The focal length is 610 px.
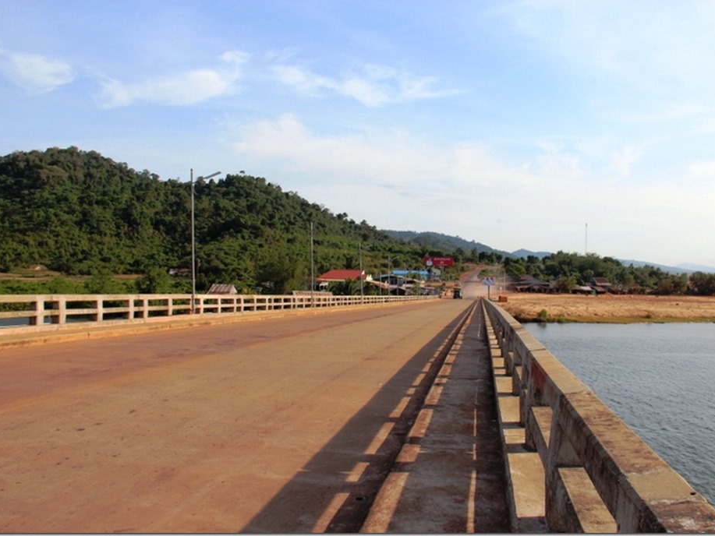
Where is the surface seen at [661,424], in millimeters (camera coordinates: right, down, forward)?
(9375, 4849, 18692)

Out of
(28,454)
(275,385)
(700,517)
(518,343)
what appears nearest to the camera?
(700,517)

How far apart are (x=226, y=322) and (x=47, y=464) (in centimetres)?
2106

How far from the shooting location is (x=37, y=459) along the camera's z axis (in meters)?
5.66

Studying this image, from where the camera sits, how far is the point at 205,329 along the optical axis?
2216 centimetres

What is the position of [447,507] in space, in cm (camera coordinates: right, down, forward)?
(68, 180, 459)

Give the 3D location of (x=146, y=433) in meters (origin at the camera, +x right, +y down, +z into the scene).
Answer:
(-2.28, 1.79, 6.68)

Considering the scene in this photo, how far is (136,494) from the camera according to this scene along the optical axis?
191 inches

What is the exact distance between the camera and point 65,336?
15.9 m

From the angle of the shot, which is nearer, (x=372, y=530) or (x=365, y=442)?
(x=372, y=530)

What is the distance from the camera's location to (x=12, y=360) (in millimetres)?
12148

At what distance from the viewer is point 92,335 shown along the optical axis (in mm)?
16999

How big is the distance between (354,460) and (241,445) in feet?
3.99

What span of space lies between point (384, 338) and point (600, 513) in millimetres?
17734

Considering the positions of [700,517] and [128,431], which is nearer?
[700,517]

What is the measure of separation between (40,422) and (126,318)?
17.1 metres

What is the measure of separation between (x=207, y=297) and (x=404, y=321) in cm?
1028

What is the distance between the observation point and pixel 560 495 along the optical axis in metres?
3.04

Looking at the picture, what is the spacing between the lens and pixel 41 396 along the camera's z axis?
27.7 ft

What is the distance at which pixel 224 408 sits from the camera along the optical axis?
8.09m

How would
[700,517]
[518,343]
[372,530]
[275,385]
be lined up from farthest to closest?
[275,385] > [518,343] > [372,530] > [700,517]

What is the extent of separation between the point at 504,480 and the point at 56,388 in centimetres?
690

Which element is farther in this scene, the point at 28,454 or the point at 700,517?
the point at 28,454
